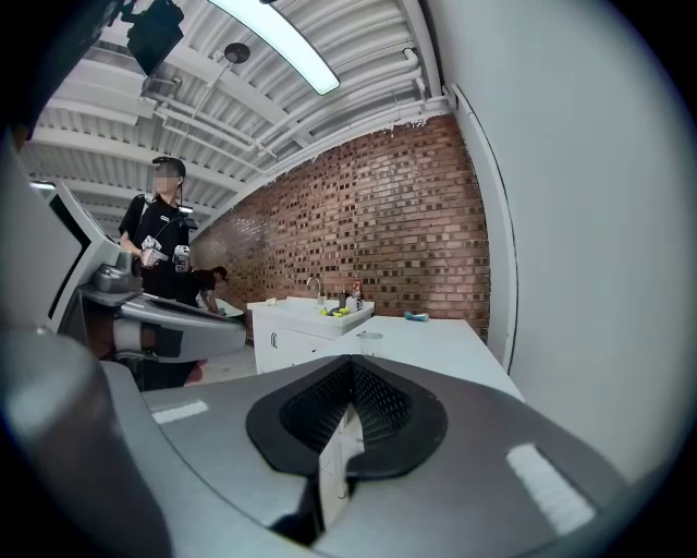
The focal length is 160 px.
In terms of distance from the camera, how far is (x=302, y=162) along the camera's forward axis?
1.80 metres

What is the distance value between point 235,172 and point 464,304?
384.9 centimetres

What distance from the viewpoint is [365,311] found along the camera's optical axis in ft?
3.70

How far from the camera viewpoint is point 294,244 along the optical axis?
1.76 metres

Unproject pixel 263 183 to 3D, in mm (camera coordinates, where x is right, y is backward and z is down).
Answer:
(-1387, -2227, -1426)

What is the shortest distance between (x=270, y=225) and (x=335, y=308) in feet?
5.28

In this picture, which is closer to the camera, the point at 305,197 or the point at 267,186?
the point at 305,197

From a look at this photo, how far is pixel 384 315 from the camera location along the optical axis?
124.2cm

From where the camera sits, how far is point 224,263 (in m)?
2.78

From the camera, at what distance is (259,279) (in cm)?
208.5

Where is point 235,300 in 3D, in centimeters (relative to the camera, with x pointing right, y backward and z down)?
(-197.4, -246.9, 45.4)

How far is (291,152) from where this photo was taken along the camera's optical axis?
2.05 metres

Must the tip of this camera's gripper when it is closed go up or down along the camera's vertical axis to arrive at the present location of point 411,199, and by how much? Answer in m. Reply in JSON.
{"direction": "up", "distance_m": 0.626}

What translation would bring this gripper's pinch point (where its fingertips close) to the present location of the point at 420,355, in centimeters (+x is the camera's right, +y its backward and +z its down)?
(24.0, -38.2, 21.9)

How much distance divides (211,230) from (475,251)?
5125 mm

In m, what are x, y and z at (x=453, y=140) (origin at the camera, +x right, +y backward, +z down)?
(0.841, -0.989, -1.096)

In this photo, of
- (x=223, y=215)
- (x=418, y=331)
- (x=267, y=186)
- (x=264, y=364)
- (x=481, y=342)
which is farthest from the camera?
(x=223, y=215)

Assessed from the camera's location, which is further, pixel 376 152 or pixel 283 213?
pixel 283 213

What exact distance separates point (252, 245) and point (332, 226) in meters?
1.49

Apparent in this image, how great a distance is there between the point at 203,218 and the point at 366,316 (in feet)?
18.91

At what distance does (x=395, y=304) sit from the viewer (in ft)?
3.96

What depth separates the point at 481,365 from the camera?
36.6 cm

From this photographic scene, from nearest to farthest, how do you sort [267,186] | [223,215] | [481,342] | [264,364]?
[481,342]
[264,364]
[267,186]
[223,215]

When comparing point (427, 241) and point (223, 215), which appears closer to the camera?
point (427, 241)

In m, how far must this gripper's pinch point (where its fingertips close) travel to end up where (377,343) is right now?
0.37

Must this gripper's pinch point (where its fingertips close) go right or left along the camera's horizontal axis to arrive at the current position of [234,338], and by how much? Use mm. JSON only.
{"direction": "left", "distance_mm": 89}

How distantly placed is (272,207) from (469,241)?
2252mm
